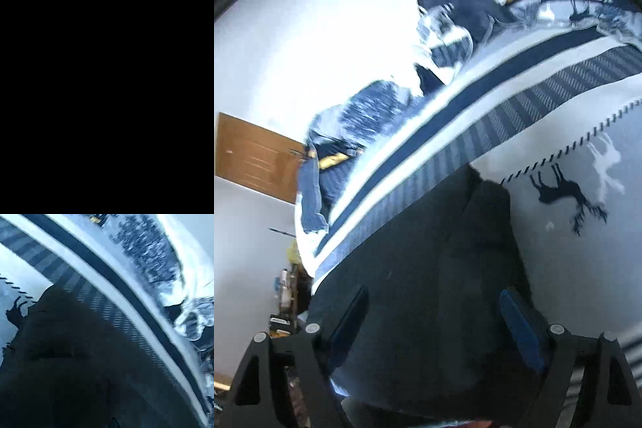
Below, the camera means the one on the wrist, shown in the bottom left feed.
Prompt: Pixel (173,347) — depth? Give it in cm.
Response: 74 centimeters

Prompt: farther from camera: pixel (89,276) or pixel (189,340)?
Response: pixel (189,340)

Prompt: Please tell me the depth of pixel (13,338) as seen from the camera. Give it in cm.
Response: 23 centimeters

